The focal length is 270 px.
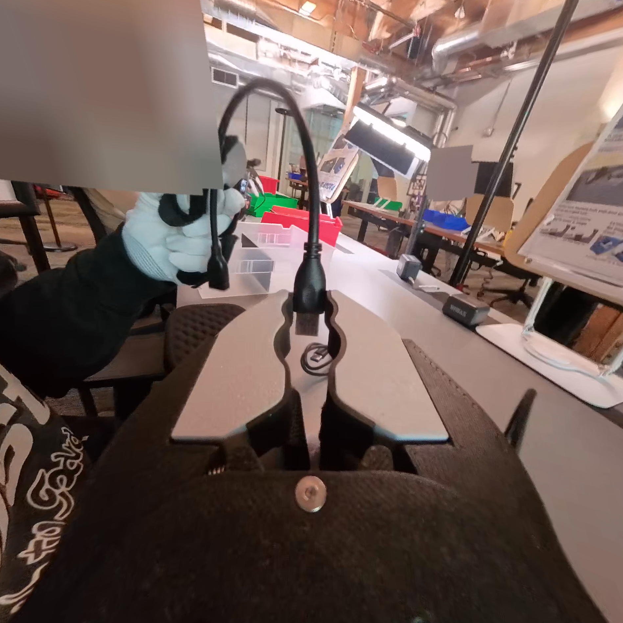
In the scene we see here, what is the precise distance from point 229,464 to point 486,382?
46.4 centimetres

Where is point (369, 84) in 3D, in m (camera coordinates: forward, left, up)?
(4.793, -1.047, 4.104)

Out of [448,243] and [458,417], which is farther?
[448,243]

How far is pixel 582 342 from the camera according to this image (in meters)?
2.164

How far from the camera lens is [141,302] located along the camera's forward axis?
0.306 meters

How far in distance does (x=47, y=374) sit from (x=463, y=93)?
695.7cm

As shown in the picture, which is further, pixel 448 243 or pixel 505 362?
pixel 448 243

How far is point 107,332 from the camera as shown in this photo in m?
0.298

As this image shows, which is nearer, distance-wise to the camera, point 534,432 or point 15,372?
point 15,372

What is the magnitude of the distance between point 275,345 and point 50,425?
0.273 metres

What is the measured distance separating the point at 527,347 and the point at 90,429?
0.709m

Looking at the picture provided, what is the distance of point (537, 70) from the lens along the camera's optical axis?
1.244 meters

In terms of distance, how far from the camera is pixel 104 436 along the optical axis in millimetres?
282

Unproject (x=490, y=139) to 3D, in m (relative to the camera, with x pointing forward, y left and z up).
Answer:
(4.552, -3.071, 2.947)

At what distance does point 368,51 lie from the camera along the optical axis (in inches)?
169.74

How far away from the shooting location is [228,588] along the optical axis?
0.129ft

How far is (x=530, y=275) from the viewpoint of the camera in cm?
168.1

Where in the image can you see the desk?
(377, 292)
